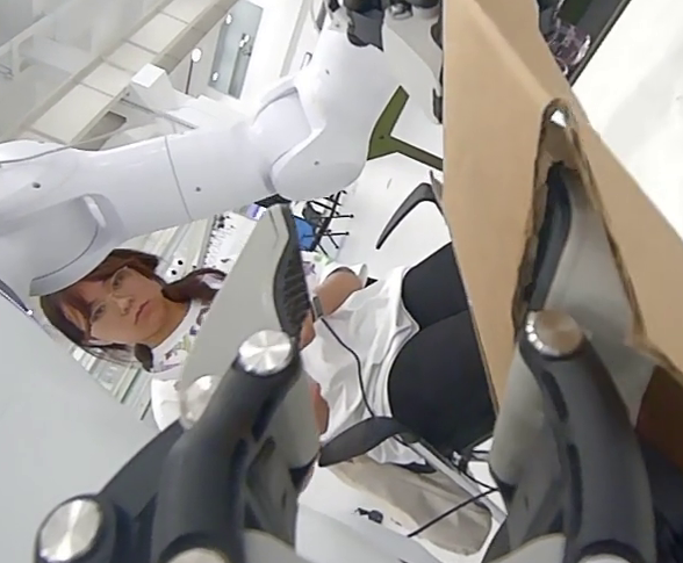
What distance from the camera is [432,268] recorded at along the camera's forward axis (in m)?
0.98

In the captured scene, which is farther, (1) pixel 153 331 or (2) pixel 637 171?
(1) pixel 153 331

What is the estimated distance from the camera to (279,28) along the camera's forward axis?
5758mm

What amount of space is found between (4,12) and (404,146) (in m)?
4.98

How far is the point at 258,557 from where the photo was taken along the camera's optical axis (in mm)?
70

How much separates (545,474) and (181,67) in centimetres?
640.6

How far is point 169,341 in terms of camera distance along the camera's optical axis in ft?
3.66

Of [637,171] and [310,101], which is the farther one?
[310,101]

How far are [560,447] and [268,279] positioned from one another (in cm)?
5.5

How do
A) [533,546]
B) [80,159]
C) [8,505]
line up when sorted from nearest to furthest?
[533,546]
[8,505]
[80,159]

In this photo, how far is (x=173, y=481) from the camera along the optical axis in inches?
3.00

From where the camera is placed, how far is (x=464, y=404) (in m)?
0.87

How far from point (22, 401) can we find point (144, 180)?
0.22 meters

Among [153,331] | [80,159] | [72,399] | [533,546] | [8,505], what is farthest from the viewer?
[153,331]

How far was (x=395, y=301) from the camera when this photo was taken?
40.92 inches

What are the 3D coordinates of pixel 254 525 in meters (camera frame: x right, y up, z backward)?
(-0.011, -0.031, -0.077)

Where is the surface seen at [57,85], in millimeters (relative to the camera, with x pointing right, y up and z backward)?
(-2535, 1771, -5124)

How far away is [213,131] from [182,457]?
516 millimetres

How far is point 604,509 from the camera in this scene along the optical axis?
0.07 m

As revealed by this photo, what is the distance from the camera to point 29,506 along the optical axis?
0.40 meters

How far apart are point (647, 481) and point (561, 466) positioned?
0.01 metres

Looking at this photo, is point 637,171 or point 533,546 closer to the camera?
point 533,546

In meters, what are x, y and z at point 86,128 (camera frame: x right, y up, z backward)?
(-2.224, 1.368, -5.065)
